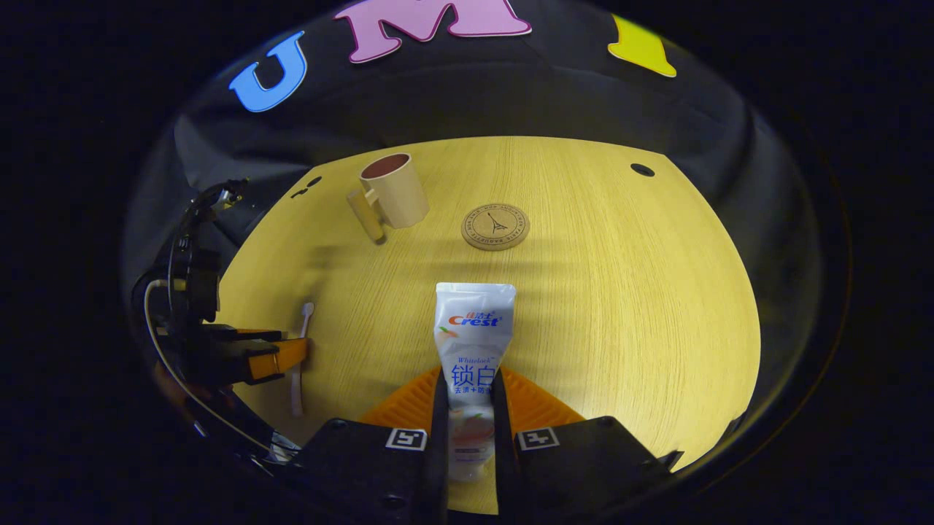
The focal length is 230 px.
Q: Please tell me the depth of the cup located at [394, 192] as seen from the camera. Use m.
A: 0.285 m.
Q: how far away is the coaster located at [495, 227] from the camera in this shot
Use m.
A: 0.310 m.
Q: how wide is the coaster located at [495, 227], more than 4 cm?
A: Yes.
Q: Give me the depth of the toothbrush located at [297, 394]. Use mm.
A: 207 mm.
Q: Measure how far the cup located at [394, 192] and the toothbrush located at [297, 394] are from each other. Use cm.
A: 34.1 cm.
